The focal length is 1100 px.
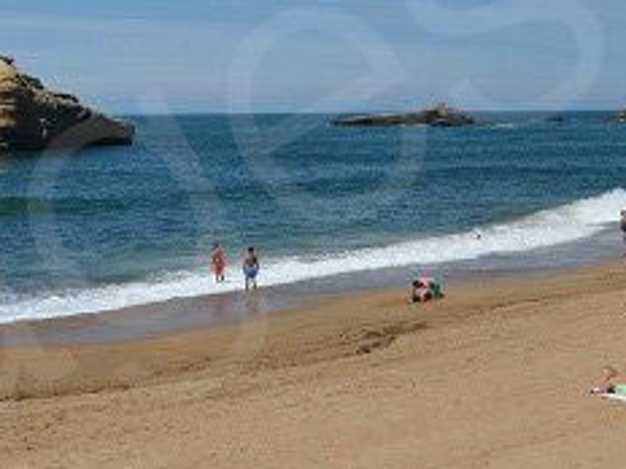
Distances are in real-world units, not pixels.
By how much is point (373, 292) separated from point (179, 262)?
775 cm

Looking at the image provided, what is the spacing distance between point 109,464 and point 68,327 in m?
11.1

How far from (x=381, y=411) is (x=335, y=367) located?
3.38 metres

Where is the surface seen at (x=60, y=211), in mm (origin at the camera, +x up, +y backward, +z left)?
(979, -46923, 10960)

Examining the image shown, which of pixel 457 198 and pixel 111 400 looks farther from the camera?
pixel 457 198

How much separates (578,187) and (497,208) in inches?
512

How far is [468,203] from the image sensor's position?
52100mm

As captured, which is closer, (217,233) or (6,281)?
(6,281)

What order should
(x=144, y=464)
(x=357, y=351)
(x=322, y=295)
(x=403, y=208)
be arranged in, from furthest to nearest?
(x=403, y=208) → (x=322, y=295) → (x=357, y=351) → (x=144, y=464)

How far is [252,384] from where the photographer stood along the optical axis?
1699 cm

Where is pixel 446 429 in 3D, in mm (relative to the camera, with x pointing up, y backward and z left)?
(-2361, -13711, -1598)

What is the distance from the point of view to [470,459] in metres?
12.5

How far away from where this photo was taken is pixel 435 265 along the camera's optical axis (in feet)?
109

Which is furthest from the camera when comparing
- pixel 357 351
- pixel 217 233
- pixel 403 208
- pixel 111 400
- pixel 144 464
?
pixel 403 208

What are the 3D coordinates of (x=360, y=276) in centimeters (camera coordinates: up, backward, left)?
(-115, -3098, -128)

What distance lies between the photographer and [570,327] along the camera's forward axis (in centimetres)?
2108

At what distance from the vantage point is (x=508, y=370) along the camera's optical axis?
671 inches

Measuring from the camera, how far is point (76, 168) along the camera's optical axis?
7426 cm

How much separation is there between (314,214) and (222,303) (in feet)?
74.3

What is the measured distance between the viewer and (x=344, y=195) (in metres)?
59.0

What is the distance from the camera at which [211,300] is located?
26.8 m

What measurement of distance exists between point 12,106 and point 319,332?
59.9 m

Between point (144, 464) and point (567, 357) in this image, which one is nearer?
point (144, 464)
